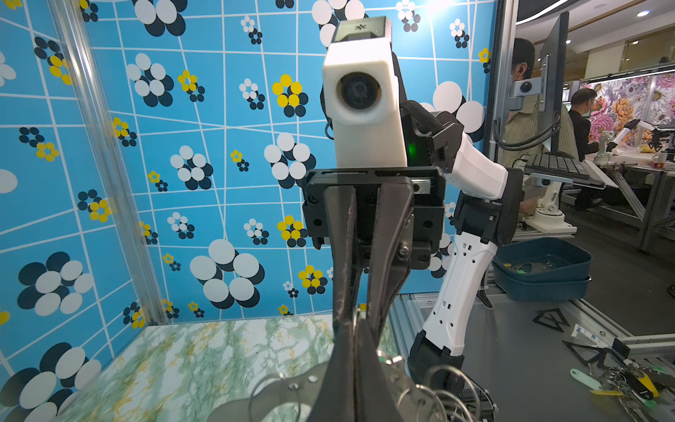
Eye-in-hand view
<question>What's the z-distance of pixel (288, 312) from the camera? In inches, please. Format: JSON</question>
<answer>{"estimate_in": 29.2}</answer>
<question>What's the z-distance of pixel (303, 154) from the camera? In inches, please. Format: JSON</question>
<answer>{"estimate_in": 26.1}</answer>
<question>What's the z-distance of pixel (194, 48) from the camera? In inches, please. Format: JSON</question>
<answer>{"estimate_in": 23.0}</answer>
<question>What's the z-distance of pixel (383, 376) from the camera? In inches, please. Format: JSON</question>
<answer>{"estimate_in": 2.6}</answer>
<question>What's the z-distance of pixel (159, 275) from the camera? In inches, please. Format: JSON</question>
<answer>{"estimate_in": 27.9}</answer>
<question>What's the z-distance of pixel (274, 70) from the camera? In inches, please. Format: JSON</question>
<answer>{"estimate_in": 23.7}</answer>
